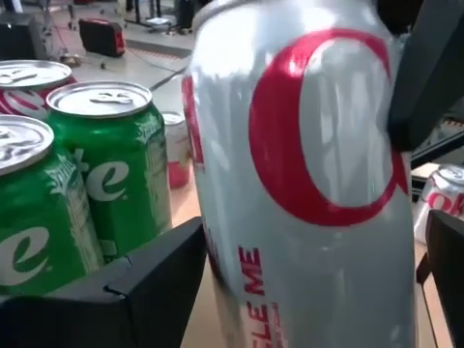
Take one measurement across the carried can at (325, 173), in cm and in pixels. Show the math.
Real span ≈ 5.6 cm
Endpoints: (198, 184), (405, 167)
Span in the image = √((405 − 198)² + (184 − 167)²) = 208 px
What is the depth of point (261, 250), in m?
0.08
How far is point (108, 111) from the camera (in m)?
0.17
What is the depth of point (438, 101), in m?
0.08
